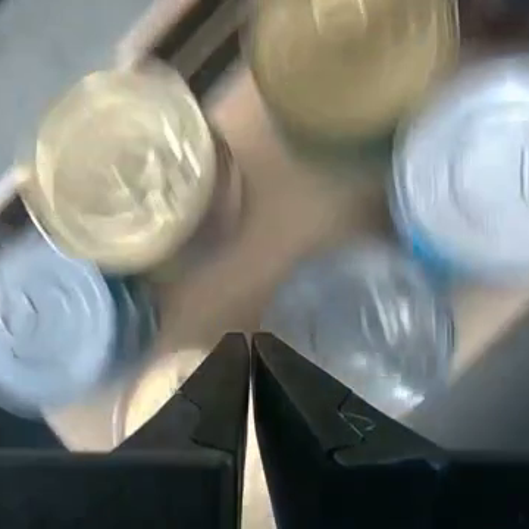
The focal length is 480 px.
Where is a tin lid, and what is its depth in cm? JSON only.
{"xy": [118, 191], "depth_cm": 18.9}
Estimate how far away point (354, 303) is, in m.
0.215
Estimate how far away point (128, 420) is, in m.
0.233
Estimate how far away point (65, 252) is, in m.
0.197
